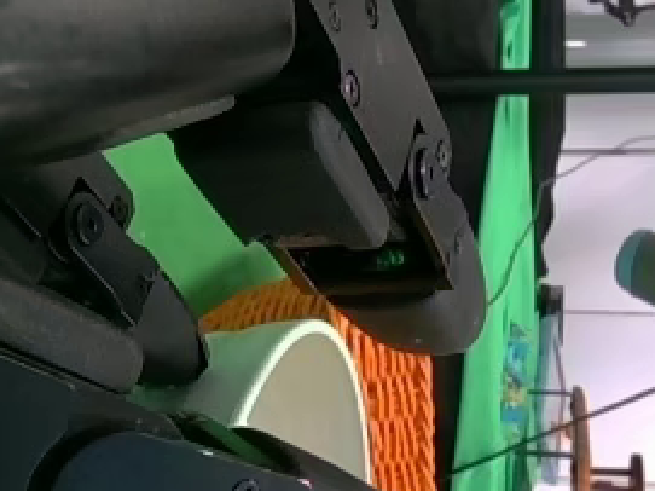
### How far is it from the spot at pixel column 542, row 39 over to the spot at pixel column 610, row 431?
a. 0.22 m
b. 1.26 m
c. 0.40 m
d. 0.71 m
b. 1.26 m

### camera to the spot at pixel column 578, row 318 distance pls
a. 0.50 m
b. 1.37 m
c. 2.26 m
d. 0.83 m
c. 2.26 m

### Depth of the spot at pixel column 622, row 414 from the viewer?
a. 2.21 m
b. 3.95 m
a. 2.21 m

